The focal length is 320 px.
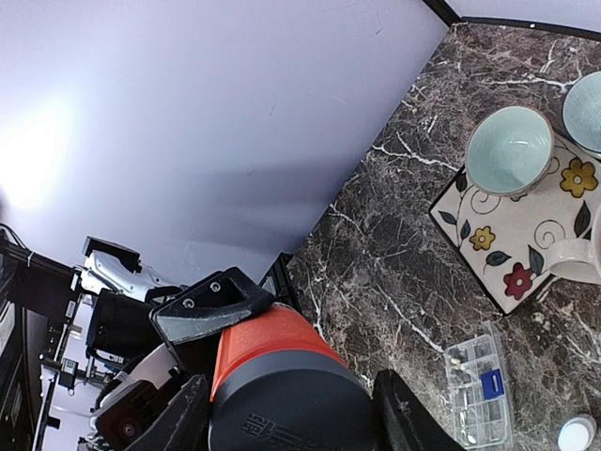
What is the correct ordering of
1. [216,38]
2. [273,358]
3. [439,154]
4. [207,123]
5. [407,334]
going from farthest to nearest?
[207,123], [216,38], [439,154], [407,334], [273,358]

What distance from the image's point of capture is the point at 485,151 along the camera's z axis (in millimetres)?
347

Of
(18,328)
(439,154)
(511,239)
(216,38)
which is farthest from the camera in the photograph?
(18,328)

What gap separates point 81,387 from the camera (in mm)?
2781

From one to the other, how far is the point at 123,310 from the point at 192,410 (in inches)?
7.98

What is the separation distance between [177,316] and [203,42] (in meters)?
0.55

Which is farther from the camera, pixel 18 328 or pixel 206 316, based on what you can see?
pixel 18 328

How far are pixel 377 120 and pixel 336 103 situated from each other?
10.8 cm

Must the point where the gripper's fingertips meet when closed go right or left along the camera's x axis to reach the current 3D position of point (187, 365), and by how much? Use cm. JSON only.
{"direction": "left", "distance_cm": 6.5}

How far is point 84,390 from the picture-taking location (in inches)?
110.18

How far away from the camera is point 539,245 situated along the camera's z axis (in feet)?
0.95

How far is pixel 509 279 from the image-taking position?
309mm

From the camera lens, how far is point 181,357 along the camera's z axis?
0.593ft

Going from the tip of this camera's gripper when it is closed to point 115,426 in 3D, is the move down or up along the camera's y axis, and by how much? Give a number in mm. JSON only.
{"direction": "down", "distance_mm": 58}

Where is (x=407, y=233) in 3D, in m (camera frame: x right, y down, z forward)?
(0.185, 0.012, 0.495)

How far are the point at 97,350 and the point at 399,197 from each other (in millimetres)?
497

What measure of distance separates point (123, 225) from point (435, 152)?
67.6 centimetres

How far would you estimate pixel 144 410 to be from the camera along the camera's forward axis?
0.503 feet

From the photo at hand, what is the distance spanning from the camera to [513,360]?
0.28 metres

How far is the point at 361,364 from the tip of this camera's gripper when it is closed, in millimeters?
425

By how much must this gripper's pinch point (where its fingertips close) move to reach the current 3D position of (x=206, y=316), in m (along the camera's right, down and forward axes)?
(-0.046, -0.004, 0.069)

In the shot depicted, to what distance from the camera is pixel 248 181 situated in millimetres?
704

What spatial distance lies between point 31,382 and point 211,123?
4.47m

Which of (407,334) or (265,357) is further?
(407,334)

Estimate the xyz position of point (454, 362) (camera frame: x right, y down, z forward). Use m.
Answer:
(0.195, 0.163, 0.329)

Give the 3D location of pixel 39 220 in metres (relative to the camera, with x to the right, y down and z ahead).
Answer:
(-0.618, -0.014, 0.624)

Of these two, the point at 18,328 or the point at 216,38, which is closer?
the point at 216,38
